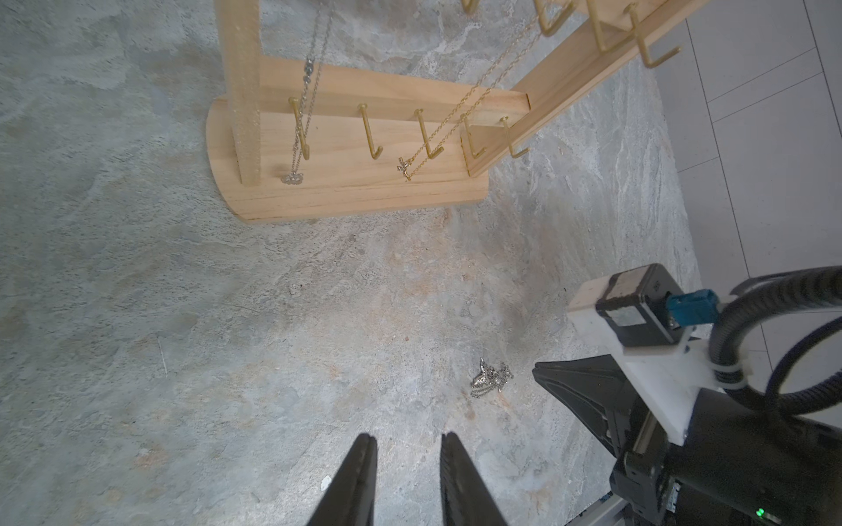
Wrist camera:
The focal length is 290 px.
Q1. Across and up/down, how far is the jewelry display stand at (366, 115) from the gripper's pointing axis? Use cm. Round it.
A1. Left 3 cm / up 9 cm

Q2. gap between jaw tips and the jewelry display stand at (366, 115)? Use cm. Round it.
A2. About 16 cm

